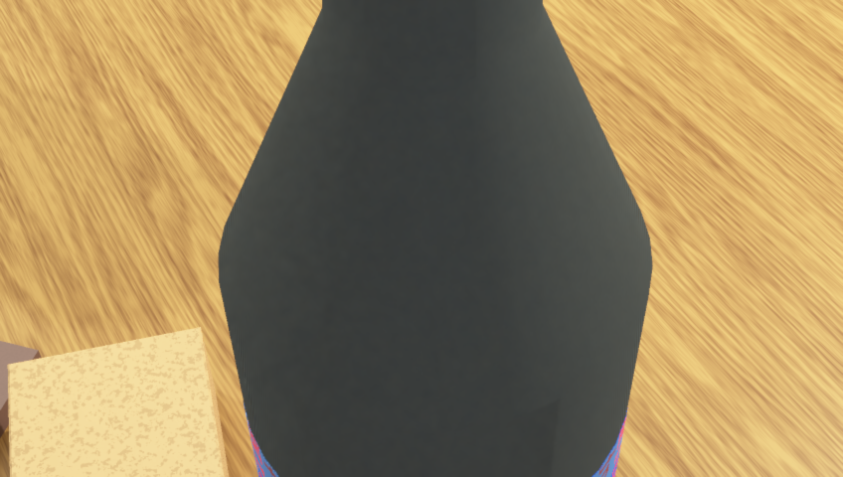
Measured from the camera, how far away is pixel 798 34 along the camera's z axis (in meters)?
0.551

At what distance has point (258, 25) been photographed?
561 millimetres

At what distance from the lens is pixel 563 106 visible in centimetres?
18.2

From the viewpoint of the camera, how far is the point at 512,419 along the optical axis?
0.194 meters

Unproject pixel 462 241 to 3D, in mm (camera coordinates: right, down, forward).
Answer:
(6, 1, 179)

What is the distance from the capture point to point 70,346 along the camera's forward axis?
438mm

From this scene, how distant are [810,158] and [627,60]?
92 mm

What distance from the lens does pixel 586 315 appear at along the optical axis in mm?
194

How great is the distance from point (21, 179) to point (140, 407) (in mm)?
158

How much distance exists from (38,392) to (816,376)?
0.258 meters

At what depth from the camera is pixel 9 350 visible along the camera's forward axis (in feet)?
1.396

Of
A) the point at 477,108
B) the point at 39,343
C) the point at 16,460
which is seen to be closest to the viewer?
the point at 477,108

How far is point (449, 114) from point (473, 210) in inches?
0.59

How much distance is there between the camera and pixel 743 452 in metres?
0.405

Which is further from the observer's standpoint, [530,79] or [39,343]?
[39,343]

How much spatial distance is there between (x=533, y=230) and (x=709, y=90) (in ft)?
1.198

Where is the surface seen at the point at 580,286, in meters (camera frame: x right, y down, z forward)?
(0.025, 0.007, 0.191)

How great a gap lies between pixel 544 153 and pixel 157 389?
23.4 cm

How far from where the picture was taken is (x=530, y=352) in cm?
19.0

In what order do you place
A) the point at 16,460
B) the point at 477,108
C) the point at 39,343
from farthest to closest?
the point at 39,343
the point at 16,460
the point at 477,108

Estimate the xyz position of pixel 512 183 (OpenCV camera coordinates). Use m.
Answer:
(0.013, -0.008, 0.178)

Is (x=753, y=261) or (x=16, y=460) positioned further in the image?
(x=753, y=261)

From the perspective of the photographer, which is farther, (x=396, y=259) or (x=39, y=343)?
(x=39, y=343)
